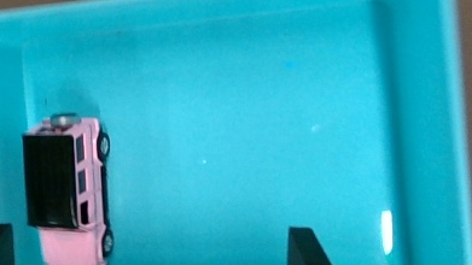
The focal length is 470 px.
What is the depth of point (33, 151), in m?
0.335
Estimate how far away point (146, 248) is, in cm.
37.4
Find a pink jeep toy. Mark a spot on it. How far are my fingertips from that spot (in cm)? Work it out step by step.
Where the fingertips would meet: pixel (154, 236), depth: about 16.4 cm
Pink jeep toy: pixel (68, 148), depth: about 33.1 cm
Forward = object depth - fingertip depth = 33.1 - 16.4 = 16.7 cm
Right of the fingertips: about -7.2 cm
Down from the fingertips: about -0.2 cm
Total distance = sqrt(forward^2 + right^2 + down^2) = sqrt(16.7^2 + (-7.2)^2 + (-0.2)^2) = 18.2 cm
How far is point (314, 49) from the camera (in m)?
0.341
